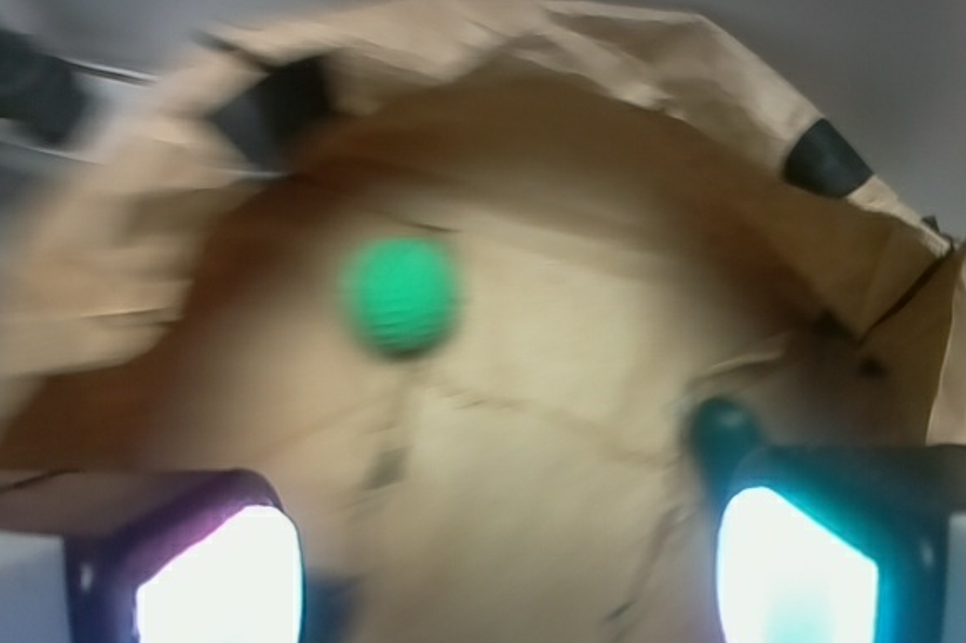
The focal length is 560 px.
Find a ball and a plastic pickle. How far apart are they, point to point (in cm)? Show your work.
Ball: pixel (403, 295), depth ≈ 19.1 cm
Plastic pickle: pixel (722, 428), depth ≈ 20.0 cm
Offset across the image ≈ 12.5 cm
Depth offset = 20.0 - 19.1 = 0.9 cm
Straight-line distance = √(offset across the image² + depth offset²) = √(12.5² + 0.9²) = 12.5 cm
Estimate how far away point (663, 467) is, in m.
0.209
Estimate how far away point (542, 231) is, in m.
0.228
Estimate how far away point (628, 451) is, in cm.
21.1
